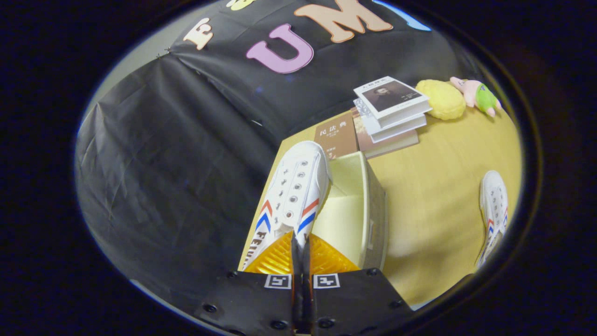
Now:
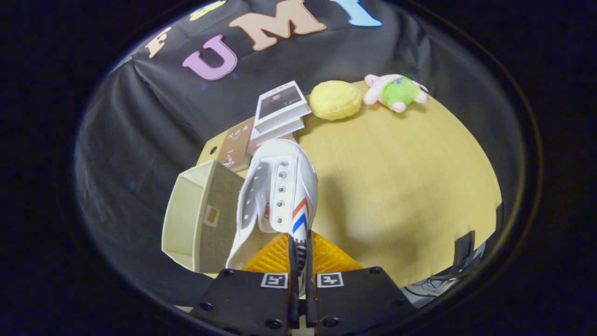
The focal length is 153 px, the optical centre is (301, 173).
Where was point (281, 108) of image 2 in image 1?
[402, 102]
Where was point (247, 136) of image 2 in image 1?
[352, 131]
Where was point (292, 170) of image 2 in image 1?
moved
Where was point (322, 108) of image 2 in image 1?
[439, 106]
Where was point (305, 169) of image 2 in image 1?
moved
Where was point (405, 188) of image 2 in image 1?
out of view
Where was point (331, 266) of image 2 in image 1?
on the gripper
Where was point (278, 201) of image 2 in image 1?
moved
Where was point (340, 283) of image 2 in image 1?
on the gripper
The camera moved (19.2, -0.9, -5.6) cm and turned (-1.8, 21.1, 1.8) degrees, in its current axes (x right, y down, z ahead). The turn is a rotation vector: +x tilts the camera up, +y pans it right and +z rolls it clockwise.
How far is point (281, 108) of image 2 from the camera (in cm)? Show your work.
In image 1: (402, 102)
Lens distortion: too large to triangulate
Depth by eye ~ 41.0 cm
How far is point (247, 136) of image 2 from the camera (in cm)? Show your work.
In image 1: (352, 131)
Lens distortion: too large to triangulate
Depth by eye ~ 54.1 cm
